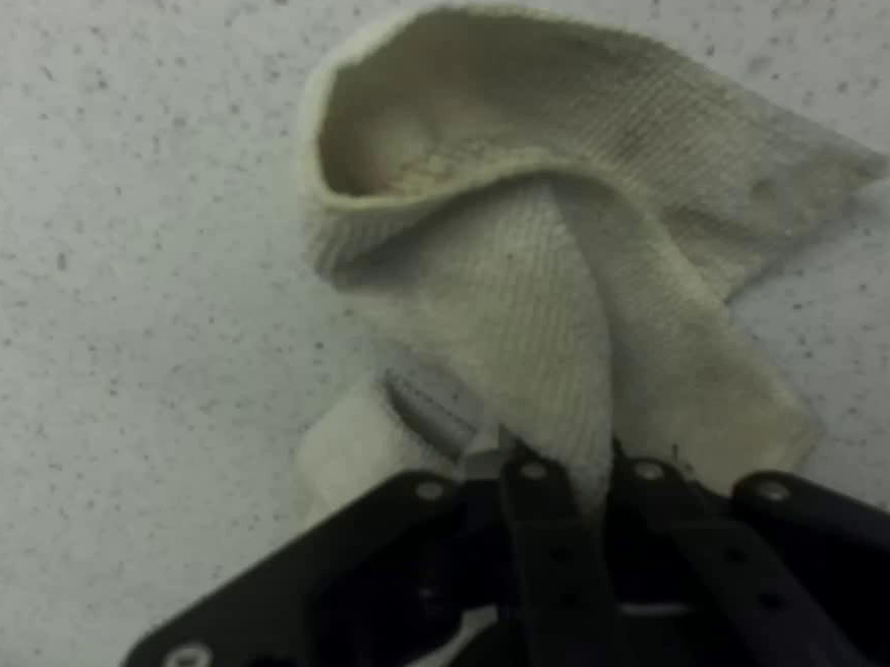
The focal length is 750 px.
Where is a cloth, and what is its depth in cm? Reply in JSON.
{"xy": [558, 187], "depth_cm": 14.7}
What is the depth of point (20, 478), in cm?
20.9
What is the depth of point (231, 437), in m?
0.197
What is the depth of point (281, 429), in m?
0.195
